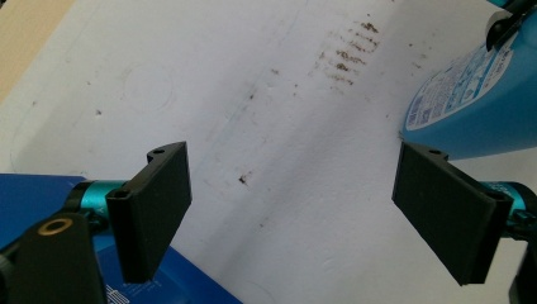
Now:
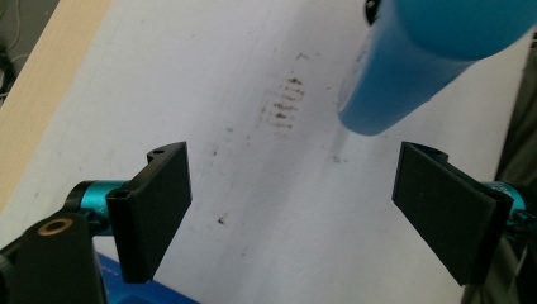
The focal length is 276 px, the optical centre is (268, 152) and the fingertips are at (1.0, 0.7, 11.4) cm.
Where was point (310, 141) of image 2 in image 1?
[373, 105]
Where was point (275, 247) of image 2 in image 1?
[301, 225]
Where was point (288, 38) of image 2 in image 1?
out of view
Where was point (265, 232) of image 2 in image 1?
[293, 204]
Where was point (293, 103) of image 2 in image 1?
[361, 54]
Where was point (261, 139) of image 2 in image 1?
[312, 92]
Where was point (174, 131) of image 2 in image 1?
[205, 60]
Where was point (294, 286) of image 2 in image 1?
[314, 275]
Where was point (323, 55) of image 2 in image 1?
[413, 1]
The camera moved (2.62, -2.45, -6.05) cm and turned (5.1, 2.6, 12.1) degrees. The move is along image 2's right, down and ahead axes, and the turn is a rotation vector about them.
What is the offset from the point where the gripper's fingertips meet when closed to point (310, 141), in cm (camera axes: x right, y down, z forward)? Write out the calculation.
Same point in image 1: (373, 105)
Lens distortion: small
With the camera's turn undone = (373, 105) rotated by (-5.1, -2.6, -12.1) degrees = (348, 111)
Parallax in x = 348 - 310 = 38 px
Pixels from centre = 348 - 268 = 80 px
Depth = (focal length × move right - pixels from centre × move ahead) / parallax = (276 × 2.62 - 80 × (-6.05)) / 38 = (723.12 - (-484)) / 38 = 1207.12 / 38 = 31.8 cm
Right of the camera = (x - centre x) × depth / focal length = (310 - 268) × 31.8 / 276 = 4.8 cm
Down from the camera = (y - centre y) × depth / focal length = (141 - 152) × 31.8 / 276 = -1.3 cm
Offset = (right, down, depth) - fingertips = (4.8, -1.3, 31.8) - (1.0, 0.7, 11.4) = (3.8, -2.0, 20.4) cm
Between the fingers? no
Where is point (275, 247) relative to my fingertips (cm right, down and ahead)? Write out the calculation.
Same point in image 1: (301, 225)
Lens distortion: small
With the camera's turn undone = (301, 225) rotated by (-5.1, -2.6, -12.1) degrees = (307, 244)
Parallax in x = 307 - 275 = 32 px
Pixels from centre = 307 - 268 = 39 px
Depth = (focal length × move right - pixels from centre × move ahead) / parallax = (276 × 2.62 - 39 × (-6.05)) / 32 = (723.12 - (-235.95)) / 32 = 959.07 / 32 = 30.0 cm
Right of the camera = (x - centre x) × depth / focal length = (275 - 268) × 30.0 / 276 = 0.8 cm
Down from the camera = (y - centre y) × depth / focal length = (247 - 152) × 30.0 / 276 = 10.3 cm
Offset = (right, down, depth) - fingertips = (0.8, 10.3, 30.0) - (1.0, 0.7, 11.4) = (-0.2, 9.6, 18.6) cm
Between the fingers? no
